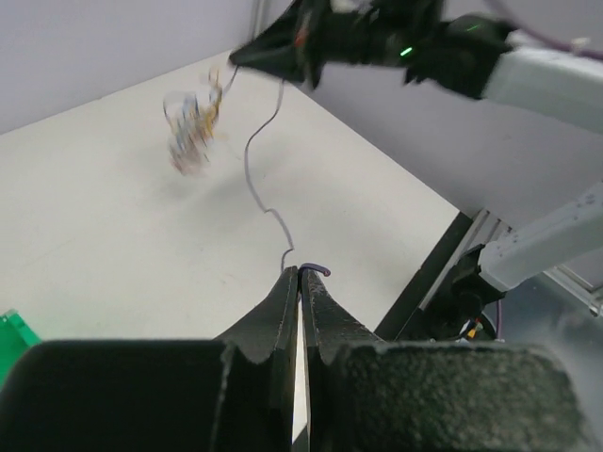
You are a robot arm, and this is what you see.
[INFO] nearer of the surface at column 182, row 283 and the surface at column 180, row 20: the surface at column 182, row 283
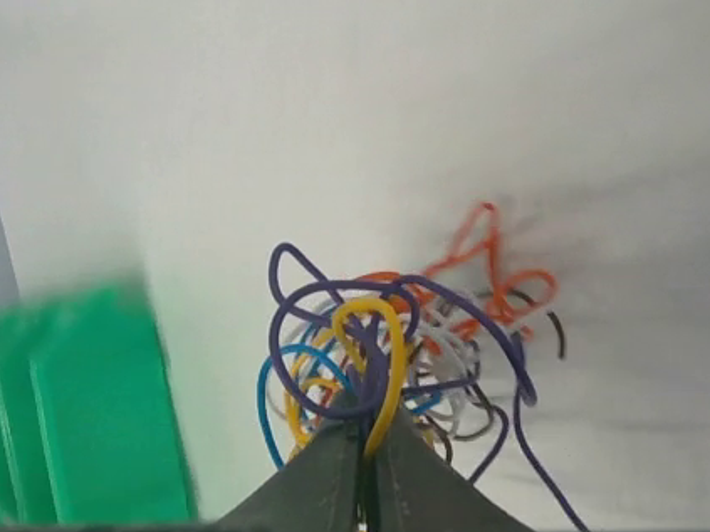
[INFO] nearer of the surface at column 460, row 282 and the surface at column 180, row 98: the surface at column 460, row 282
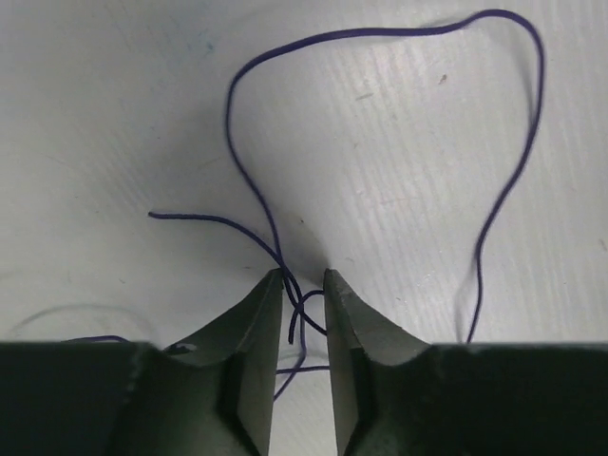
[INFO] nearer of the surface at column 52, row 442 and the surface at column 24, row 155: the surface at column 52, row 442
